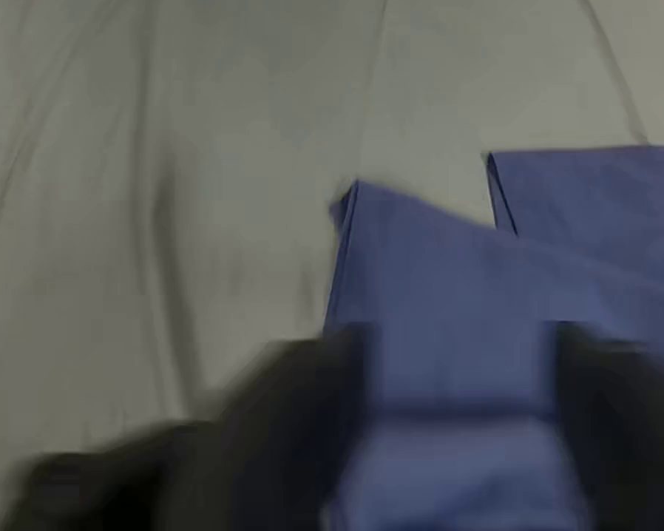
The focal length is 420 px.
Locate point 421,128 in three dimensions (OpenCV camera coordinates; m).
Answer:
(0.058, -0.091, 0.264)

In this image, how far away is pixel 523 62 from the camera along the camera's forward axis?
0.931 ft

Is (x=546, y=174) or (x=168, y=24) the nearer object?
(x=546, y=174)

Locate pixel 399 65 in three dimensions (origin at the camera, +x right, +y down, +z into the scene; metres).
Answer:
(0.046, -0.149, 0.287)

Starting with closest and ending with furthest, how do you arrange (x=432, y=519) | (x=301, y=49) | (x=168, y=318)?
(x=432, y=519) → (x=168, y=318) → (x=301, y=49)

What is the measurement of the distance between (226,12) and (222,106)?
11.3 centimetres

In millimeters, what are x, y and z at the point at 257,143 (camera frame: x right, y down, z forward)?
(-50, -75, 265)

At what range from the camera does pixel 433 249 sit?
0.229 m

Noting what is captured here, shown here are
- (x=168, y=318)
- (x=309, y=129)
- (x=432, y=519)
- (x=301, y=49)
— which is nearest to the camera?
(x=432, y=519)

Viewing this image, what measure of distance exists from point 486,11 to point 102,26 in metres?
0.366

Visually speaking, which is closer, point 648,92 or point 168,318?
point 168,318

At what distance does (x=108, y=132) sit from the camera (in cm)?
27.7

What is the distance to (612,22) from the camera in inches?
12.01

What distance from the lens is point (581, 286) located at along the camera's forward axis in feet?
0.694

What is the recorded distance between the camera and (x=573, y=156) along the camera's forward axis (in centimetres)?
24.7

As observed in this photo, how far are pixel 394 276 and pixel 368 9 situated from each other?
0.788 ft

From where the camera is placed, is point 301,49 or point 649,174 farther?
point 301,49

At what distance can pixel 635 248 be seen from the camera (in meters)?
0.217

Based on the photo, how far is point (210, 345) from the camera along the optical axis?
22.2cm

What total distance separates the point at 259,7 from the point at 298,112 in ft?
0.441

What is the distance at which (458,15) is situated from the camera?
308 mm

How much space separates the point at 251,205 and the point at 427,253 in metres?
0.106

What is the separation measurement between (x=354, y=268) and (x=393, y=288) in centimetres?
2.3
